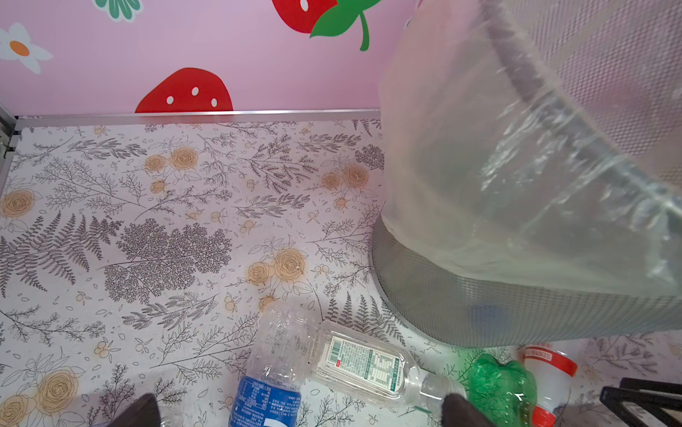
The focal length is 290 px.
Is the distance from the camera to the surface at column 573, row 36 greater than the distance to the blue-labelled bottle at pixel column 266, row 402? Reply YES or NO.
YES
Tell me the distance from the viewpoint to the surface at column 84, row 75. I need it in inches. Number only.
15.4
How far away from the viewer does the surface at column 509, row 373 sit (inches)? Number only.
12.9
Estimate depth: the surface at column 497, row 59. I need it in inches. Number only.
6.0
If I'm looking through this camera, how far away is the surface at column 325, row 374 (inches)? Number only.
10.6
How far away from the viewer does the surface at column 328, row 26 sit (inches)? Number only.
17.0
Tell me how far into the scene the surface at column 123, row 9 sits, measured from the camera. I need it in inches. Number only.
13.7
